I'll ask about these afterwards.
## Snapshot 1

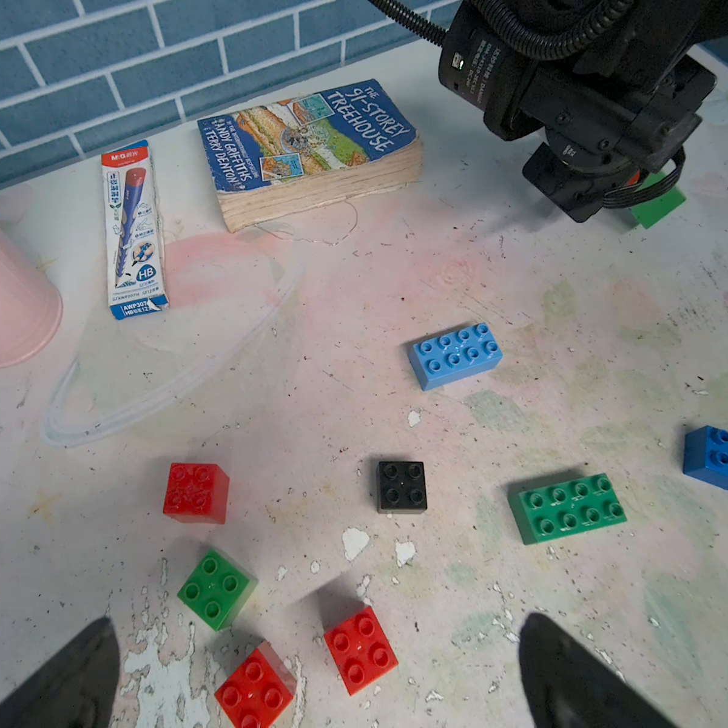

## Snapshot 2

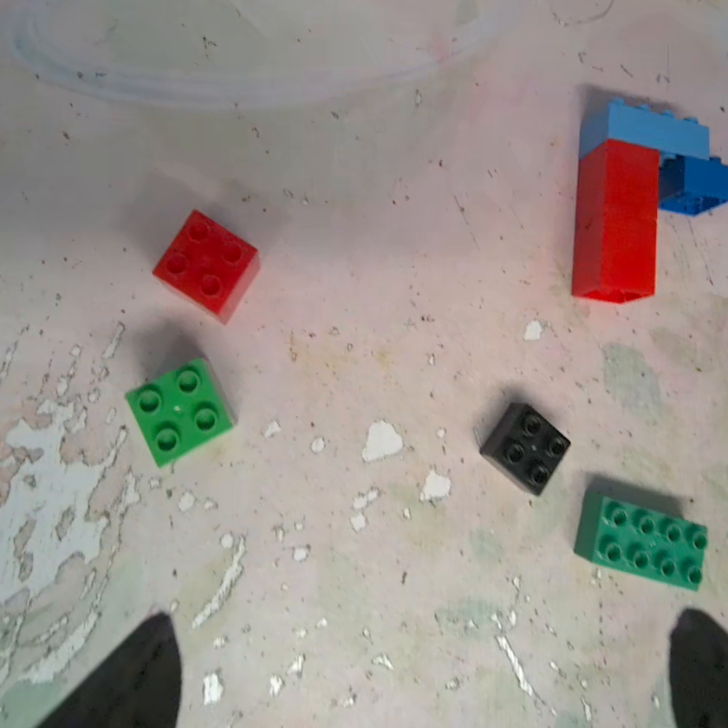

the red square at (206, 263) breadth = 3.6 centimeters
